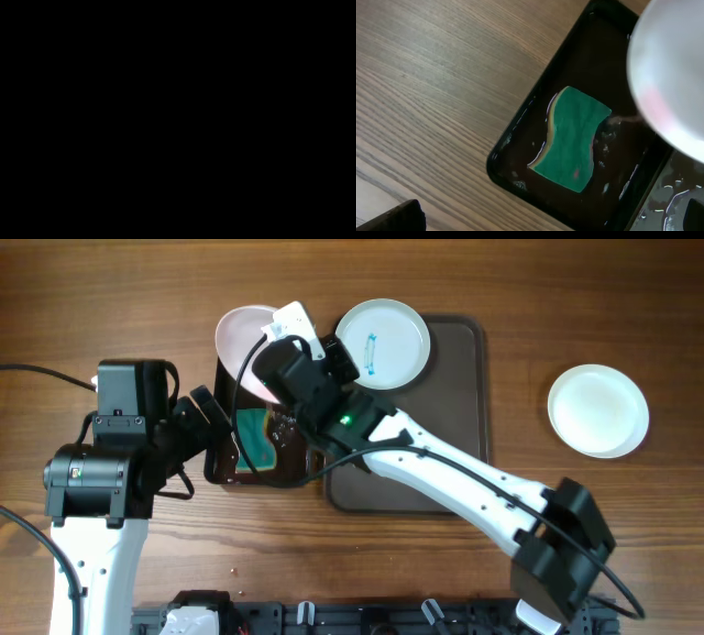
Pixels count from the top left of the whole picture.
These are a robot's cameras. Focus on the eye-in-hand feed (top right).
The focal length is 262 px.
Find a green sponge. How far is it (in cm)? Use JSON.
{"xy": [570, 138], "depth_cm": 33.7}
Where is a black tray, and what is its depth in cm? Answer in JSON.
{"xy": [508, 148], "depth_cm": 33.1}
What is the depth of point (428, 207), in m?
0.312
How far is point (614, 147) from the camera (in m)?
0.355
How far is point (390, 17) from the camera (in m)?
0.316
